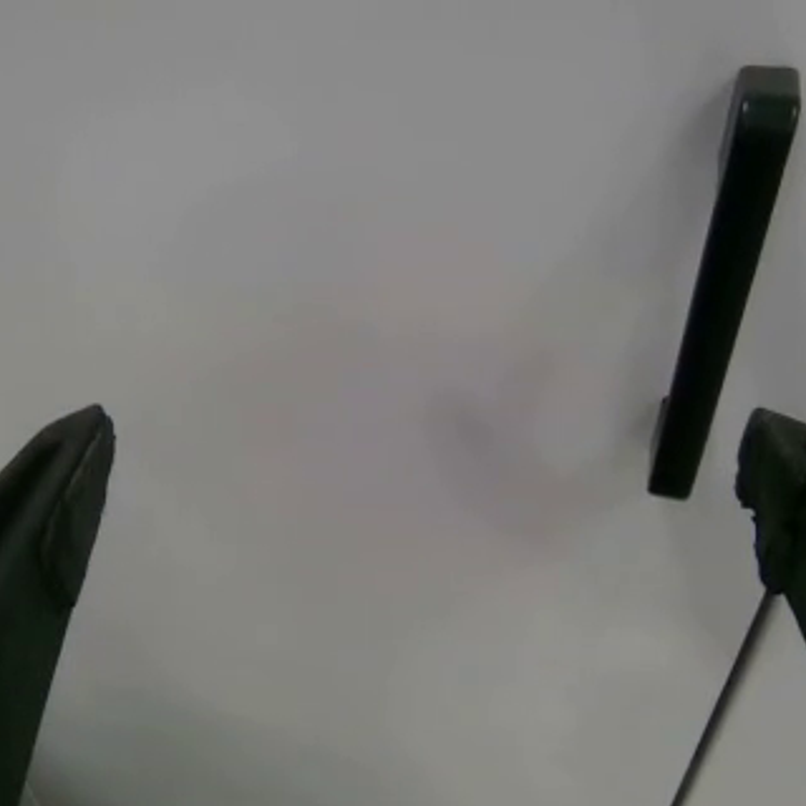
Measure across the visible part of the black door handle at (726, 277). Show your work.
Actual size: about 10.0 cm
Edge pixels: (677, 497), (773, 69)
Size in the image = sqrt((773 - 677)^2 + (497 - 69)^2) = 439 px
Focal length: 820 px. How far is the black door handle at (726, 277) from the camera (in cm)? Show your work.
Depth = focal length * actual size / size in the image = 820 * 10.0 / 439 = 18.7 cm
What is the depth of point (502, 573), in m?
0.27
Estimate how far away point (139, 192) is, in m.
0.23
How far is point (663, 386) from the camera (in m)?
0.21
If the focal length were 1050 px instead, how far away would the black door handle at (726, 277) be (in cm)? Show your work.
Depth = focal length * actual size / size in the image = 1050 * 10.0 / 439 = 23.9 cm
